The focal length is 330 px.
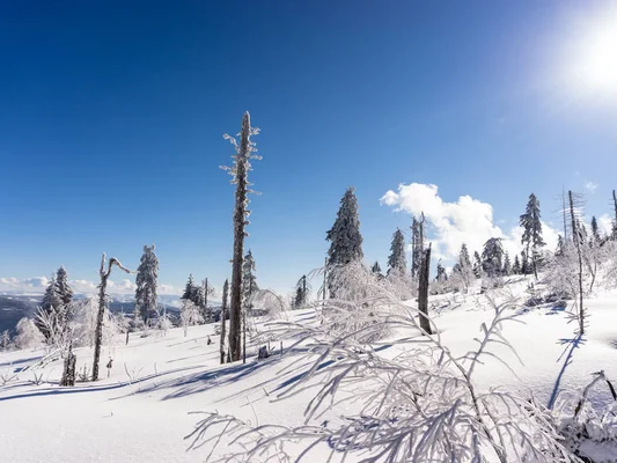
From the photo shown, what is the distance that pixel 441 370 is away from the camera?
239 centimetres

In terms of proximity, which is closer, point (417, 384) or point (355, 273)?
point (417, 384)

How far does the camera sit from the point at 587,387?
281cm

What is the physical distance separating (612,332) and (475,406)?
11918mm

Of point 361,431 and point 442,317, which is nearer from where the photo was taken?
point 361,431

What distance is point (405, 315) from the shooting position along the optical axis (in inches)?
95.7

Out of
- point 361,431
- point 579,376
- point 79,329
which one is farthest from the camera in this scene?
point 79,329

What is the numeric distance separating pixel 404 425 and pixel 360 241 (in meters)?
26.9

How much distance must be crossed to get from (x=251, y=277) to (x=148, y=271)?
1462cm

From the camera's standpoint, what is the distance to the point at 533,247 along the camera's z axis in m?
45.7

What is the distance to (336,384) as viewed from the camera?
1831 mm

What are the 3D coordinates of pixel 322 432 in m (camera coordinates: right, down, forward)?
(0.09, 1.39, 2.31)

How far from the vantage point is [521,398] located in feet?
7.54

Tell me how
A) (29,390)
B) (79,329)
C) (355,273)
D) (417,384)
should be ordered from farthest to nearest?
1. (79,329)
2. (355,273)
3. (29,390)
4. (417,384)

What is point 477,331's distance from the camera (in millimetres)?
13745

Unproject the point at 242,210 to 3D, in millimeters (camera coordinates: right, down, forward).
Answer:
(-2859, -914, 14246)

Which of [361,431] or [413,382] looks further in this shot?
[413,382]

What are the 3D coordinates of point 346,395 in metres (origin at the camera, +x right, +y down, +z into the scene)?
(0.77, 3.37, 6.91)

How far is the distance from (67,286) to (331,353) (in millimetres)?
50296

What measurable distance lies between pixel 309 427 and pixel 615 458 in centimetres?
257

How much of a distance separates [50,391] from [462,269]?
143ft

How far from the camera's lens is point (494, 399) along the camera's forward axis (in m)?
2.73

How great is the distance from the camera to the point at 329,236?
3000 cm
